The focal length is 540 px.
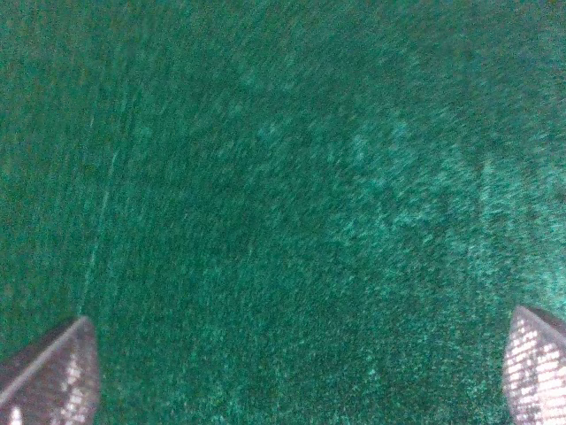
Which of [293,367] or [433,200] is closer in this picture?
[293,367]

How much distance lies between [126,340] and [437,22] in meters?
0.341

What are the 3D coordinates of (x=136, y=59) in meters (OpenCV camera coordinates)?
(-0.108, -0.112, 0.397)

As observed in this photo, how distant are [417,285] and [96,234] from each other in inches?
9.43

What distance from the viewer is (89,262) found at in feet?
1.245

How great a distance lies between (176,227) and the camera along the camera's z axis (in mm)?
390

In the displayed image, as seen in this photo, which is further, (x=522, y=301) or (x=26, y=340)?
(x=522, y=301)

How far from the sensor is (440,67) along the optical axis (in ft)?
1.423

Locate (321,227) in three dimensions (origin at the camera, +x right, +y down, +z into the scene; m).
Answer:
(0.028, 0.011, 0.406)

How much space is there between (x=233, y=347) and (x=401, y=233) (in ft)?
0.500

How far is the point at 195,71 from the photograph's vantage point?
1.320 ft

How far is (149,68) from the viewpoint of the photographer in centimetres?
39.8

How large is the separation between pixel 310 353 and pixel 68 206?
0.664 ft

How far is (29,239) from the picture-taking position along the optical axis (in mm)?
375

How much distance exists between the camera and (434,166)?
42.5 centimetres

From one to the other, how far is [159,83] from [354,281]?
206 millimetres

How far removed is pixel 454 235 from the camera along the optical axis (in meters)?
0.422

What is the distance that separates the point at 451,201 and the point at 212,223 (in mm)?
187

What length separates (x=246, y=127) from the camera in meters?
0.405

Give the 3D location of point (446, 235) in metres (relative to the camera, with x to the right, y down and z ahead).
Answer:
(0.125, 0.017, 0.421)

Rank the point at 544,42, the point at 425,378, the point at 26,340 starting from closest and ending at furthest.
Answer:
the point at 26,340, the point at 425,378, the point at 544,42

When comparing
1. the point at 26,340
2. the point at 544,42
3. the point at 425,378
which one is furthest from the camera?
the point at 544,42
